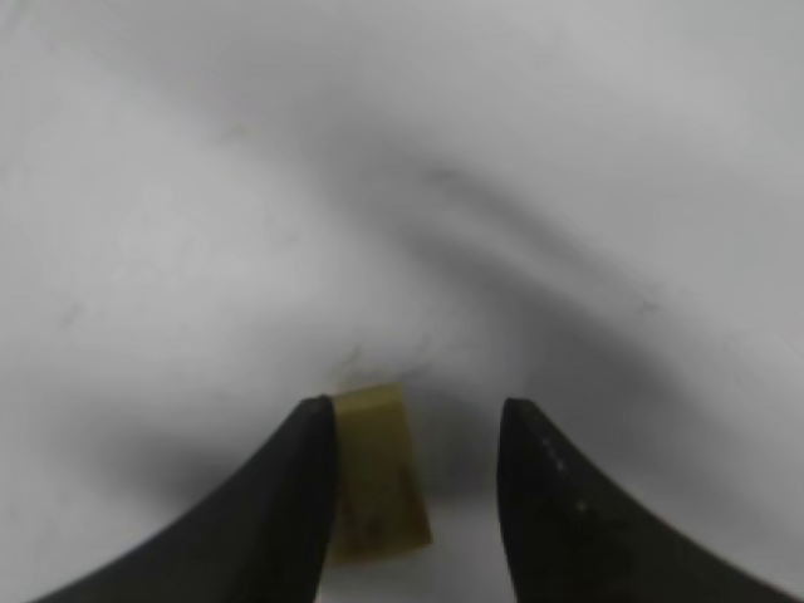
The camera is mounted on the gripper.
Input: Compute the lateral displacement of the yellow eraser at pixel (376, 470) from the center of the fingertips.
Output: It comes to 0.3 inches to the left.
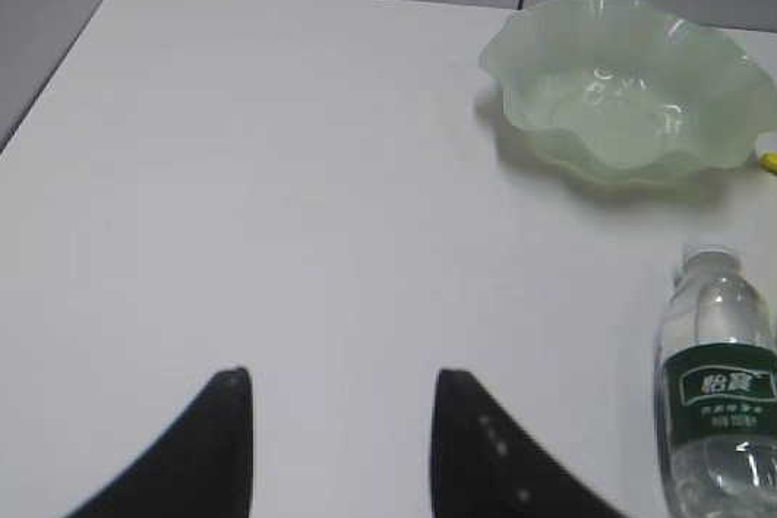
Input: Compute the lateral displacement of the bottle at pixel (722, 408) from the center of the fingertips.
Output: It comes to 7.4 inches to the right.
